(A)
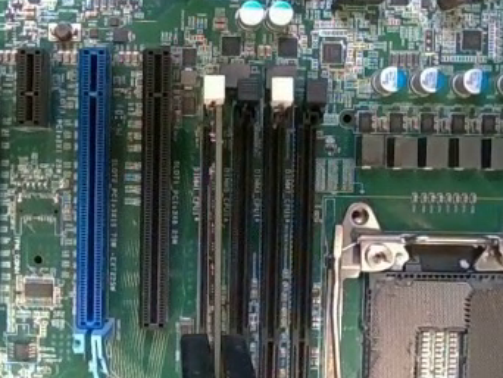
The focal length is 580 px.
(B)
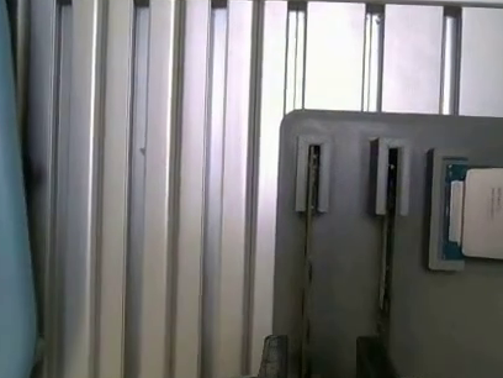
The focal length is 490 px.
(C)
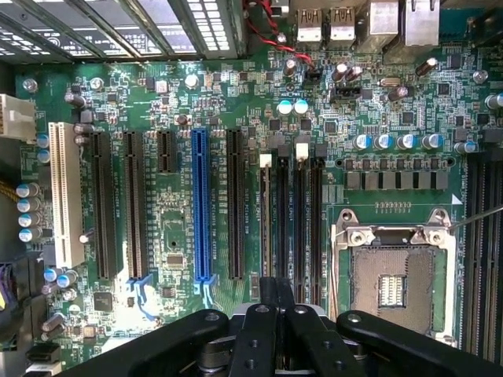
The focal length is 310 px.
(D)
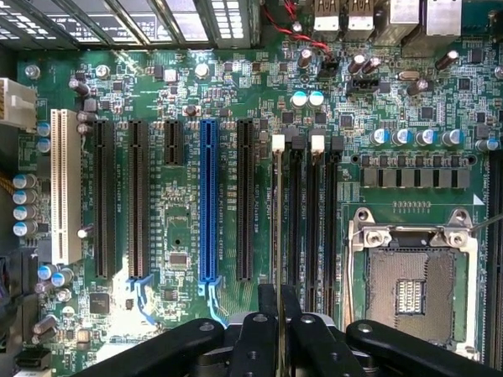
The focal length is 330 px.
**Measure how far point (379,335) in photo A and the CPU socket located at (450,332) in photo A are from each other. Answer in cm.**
Approximately 2.4 centimetres.

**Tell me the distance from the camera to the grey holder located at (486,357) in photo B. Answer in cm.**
Approximately 23.1 centimetres.

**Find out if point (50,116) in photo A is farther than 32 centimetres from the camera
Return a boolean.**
False

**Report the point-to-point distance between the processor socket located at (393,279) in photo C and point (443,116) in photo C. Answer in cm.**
Approximately 10.2 centimetres.

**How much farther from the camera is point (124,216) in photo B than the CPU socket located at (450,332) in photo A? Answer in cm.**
5.0 centimetres.

